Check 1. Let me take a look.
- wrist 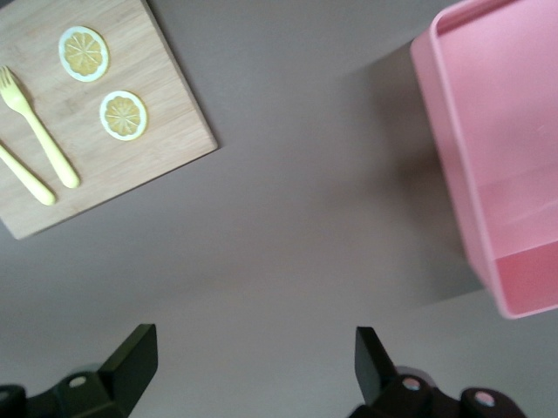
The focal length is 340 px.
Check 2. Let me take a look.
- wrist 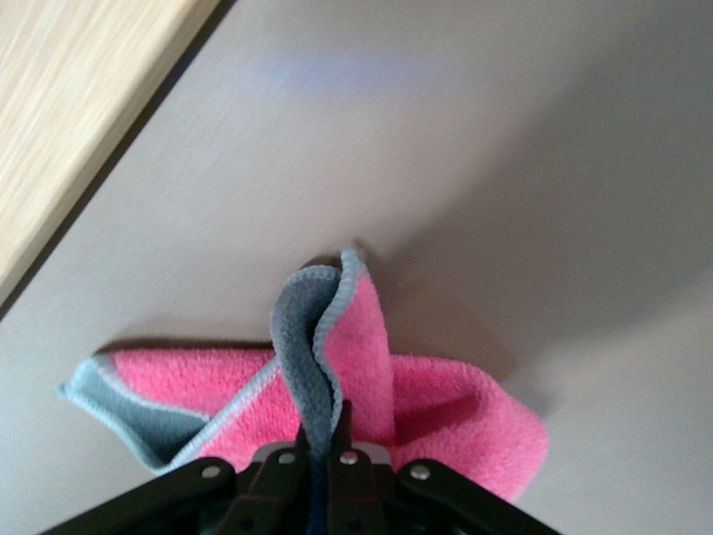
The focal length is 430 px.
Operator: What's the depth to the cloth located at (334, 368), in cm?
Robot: 14.3 centimeters, roughly.
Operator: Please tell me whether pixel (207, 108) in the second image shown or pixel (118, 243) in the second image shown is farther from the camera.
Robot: Pixel (118, 243) in the second image shown is the farther one.
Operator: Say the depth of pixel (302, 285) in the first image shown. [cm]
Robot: 48.6 centimeters.
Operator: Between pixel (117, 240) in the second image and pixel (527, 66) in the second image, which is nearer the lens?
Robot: The closer one is pixel (527, 66) in the second image.
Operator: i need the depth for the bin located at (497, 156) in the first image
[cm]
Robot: 40.5 centimeters, roughly.
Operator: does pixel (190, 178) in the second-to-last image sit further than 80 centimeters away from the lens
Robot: No.
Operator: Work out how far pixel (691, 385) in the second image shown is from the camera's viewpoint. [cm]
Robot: Pixel (691, 385) in the second image shown sits about 16.4 centimeters away.
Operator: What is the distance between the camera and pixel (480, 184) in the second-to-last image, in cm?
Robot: Close to 41.8 centimeters.
